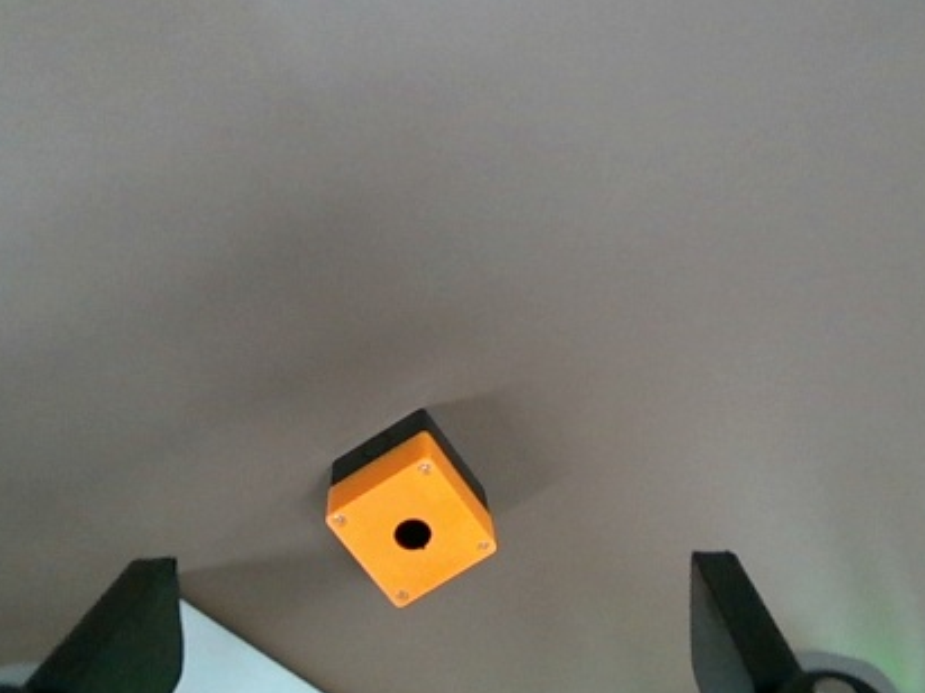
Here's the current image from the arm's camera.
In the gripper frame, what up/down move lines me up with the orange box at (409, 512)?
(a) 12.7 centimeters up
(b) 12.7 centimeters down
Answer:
(b) 12.7 centimeters down
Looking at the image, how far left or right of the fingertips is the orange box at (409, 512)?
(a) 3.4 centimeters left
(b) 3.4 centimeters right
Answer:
(a) 3.4 centimeters left
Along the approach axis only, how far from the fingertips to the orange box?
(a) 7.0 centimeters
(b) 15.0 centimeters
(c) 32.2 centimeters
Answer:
(c) 32.2 centimeters
